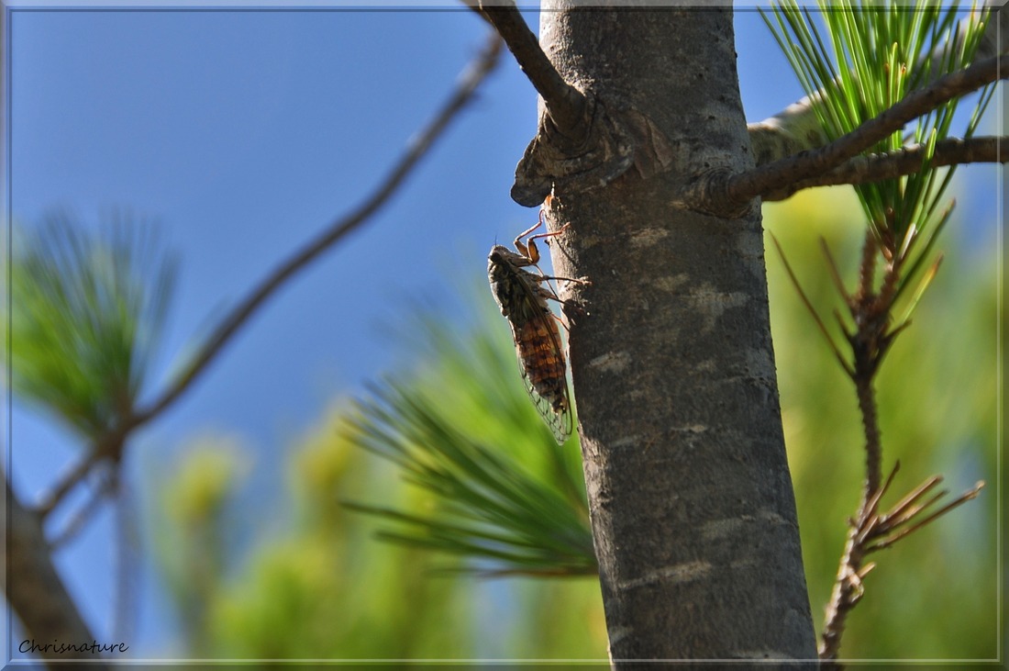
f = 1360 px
Question: How long is the cicada from one end to the other?
Answer: 0.047 m.

Question: Ranking the blurred branch located at <276, 280> and the cicada by distance from the camera, which comes out farther?
Answer: The blurred branch.

